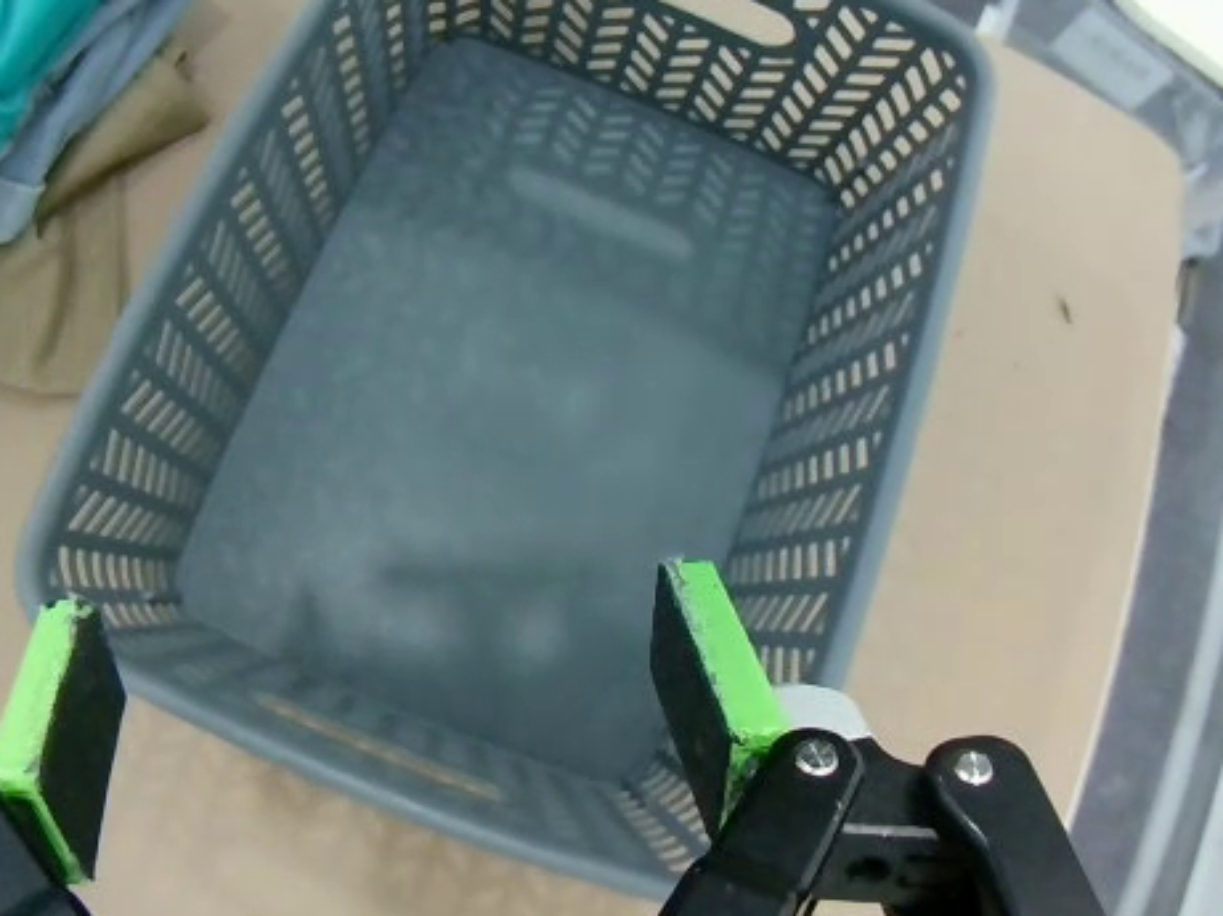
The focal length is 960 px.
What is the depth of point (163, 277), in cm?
26.6
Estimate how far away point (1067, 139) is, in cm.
46.8
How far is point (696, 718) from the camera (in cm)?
11.8
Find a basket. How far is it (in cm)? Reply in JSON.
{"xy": [545, 293], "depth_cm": 40.7}
